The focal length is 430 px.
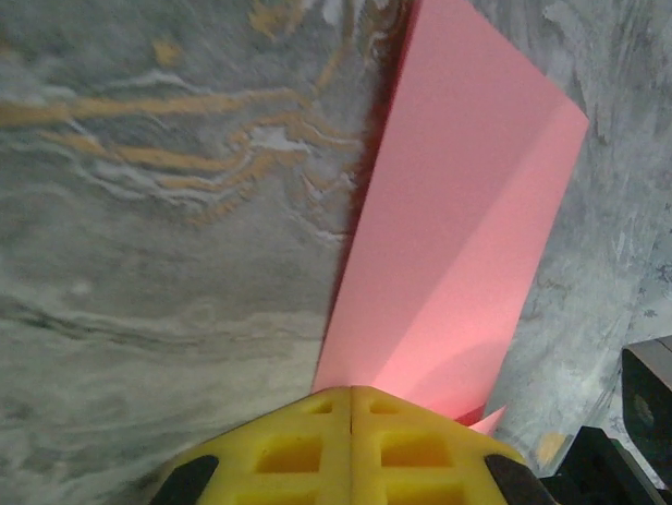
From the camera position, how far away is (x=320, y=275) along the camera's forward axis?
7.8cm

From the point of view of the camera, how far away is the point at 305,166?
0.226ft

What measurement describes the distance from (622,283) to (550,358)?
0.642 ft

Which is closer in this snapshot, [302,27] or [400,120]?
[302,27]

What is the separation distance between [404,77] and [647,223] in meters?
0.426

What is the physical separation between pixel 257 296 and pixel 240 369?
0.013m

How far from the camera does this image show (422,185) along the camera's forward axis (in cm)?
9.4

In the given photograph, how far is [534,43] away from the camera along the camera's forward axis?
11.9cm

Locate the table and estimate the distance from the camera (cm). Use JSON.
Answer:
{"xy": [151, 261], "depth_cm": 5.4}

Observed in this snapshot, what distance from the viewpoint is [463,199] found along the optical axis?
0.359 feet

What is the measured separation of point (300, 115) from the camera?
0.215 ft

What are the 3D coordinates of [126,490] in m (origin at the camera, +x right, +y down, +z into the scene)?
(-0.030, 0.034, 0.060)

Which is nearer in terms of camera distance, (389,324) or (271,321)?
(271,321)

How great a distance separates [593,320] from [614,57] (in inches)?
7.95

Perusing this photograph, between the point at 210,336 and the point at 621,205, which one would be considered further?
the point at 621,205

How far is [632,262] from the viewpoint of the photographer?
39.1 cm

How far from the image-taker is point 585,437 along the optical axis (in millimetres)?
177

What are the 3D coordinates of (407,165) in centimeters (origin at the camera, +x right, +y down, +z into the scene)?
(1.5, -1.8, 8.8)
